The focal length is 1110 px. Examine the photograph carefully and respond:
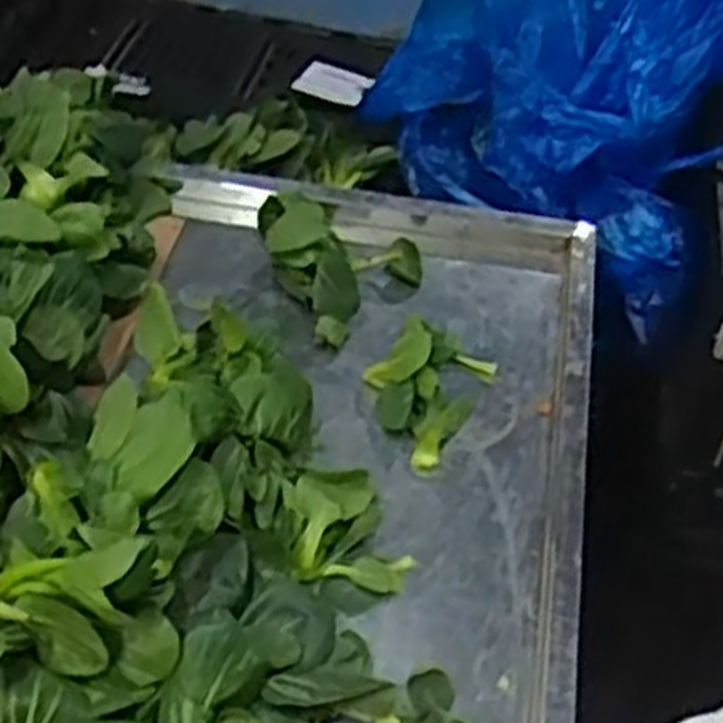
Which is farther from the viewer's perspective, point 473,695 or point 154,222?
point 154,222

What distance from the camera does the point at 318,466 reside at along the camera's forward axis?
0.722 metres

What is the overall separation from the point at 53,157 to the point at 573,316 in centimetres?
39.5

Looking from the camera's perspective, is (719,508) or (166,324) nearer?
(166,324)

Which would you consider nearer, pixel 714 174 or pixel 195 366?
pixel 195 366

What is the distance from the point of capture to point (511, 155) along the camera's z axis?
991 millimetres

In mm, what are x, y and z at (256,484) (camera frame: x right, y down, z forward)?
(-65, 76, 682)

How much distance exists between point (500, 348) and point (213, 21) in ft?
2.025

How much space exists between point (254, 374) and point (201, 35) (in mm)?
656

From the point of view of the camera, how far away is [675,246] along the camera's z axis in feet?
2.912

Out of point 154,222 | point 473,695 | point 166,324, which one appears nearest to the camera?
point 473,695

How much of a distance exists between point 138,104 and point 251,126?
0.171 metres

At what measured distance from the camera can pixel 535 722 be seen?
1.970ft

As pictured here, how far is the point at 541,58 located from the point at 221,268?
332 millimetres

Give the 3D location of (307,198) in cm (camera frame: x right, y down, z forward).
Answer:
(-4.3, -12.8, 88.8)

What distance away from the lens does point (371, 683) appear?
590 millimetres

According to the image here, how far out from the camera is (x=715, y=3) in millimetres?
960

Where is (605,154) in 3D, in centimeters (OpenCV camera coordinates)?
(19.7, -16.7, 90.6)

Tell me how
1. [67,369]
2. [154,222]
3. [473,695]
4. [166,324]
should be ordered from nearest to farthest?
[473,695] → [67,369] → [166,324] → [154,222]

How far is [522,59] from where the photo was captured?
95.5cm

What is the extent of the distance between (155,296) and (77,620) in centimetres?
28.5

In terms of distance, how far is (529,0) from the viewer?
102.1cm

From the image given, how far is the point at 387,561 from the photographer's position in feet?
2.218
